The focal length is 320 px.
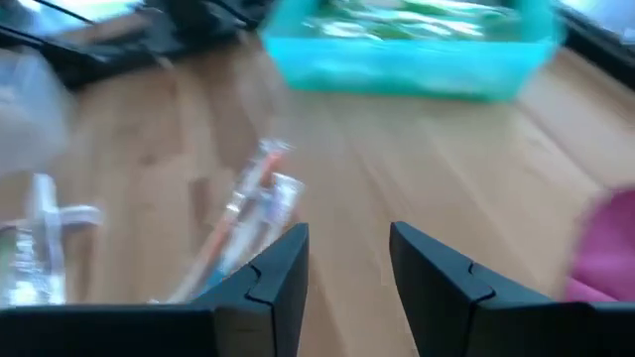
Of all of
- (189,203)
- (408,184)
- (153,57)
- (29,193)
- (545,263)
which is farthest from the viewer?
(153,57)

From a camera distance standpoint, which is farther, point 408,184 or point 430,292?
point 408,184

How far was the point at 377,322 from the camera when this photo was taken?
0.694 ft

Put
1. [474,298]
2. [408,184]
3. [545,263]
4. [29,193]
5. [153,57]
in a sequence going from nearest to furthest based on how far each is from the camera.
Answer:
[474,298]
[545,263]
[408,184]
[29,193]
[153,57]

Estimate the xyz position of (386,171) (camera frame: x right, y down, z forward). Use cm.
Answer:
(5.3, -0.6, 27.8)

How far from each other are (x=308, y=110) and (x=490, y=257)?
0.213 metres

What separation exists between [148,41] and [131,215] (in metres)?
0.254

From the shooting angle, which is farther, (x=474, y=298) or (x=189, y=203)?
(x=189, y=203)

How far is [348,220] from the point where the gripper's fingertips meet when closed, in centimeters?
14.9

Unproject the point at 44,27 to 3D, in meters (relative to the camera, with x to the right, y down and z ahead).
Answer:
(-0.452, -0.242, 0.514)

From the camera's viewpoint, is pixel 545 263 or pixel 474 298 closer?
pixel 474 298

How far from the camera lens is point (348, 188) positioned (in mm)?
274

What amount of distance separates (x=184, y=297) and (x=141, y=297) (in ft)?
0.118

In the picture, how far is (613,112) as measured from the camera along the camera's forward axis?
278mm

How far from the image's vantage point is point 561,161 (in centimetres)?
25.9

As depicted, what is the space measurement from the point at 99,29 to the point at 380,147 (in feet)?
1.617

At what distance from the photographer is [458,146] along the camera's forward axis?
282 mm

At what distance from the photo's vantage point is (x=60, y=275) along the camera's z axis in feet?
0.852

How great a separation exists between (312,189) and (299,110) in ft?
0.329

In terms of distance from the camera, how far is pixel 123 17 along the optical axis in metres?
0.506

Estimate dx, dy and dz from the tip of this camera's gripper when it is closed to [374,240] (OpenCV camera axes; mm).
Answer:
(27, 29, 135)

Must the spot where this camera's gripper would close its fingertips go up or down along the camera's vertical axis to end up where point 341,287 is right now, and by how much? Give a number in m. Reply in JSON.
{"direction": "down", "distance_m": 0.059}

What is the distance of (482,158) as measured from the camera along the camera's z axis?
0.272 m

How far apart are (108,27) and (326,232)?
19.48 inches

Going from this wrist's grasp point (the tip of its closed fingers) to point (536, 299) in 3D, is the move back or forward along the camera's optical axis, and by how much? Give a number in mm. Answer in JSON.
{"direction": "back", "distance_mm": 51}

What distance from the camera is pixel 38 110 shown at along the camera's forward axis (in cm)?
32.9

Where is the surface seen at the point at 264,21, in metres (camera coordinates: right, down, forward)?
(-0.080, -0.210, 0.429)
